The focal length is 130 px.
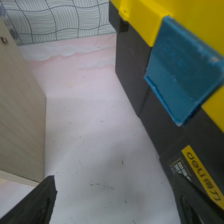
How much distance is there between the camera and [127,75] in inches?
8.49

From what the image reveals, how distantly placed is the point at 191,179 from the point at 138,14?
16.5 centimetres

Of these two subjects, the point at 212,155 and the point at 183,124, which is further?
the point at 183,124

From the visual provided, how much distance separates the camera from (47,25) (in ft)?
1.19

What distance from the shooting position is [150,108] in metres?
0.17

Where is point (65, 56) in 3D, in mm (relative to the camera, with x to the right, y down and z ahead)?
(-124, -139, 332)

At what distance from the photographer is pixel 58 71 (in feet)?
0.98

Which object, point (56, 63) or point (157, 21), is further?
point (56, 63)

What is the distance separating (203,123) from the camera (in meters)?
0.09

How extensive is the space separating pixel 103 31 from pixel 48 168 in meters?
0.42

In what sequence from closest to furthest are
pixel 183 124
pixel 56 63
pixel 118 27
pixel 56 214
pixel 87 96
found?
pixel 183 124 → pixel 56 214 → pixel 118 27 → pixel 87 96 → pixel 56 63

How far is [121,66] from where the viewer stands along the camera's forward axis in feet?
0.79

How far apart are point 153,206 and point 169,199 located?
0.03 meters

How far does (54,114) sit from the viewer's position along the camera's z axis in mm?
231

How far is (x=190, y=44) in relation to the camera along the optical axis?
0.08 meters

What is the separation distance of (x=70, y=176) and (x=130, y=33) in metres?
0.20

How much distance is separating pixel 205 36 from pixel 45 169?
0.729 ft

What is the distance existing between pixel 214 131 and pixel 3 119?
171 millimetres

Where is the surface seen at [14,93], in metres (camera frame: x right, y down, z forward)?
(-0.113, -0.020, 0.146)

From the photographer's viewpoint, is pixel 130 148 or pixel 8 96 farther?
pixel 130 148

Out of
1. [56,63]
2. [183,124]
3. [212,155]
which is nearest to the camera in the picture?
[212,155]

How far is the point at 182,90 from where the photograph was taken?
96 mm

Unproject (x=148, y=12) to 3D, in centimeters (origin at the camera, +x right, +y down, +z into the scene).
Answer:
(3.3, -8.6, 11.4)
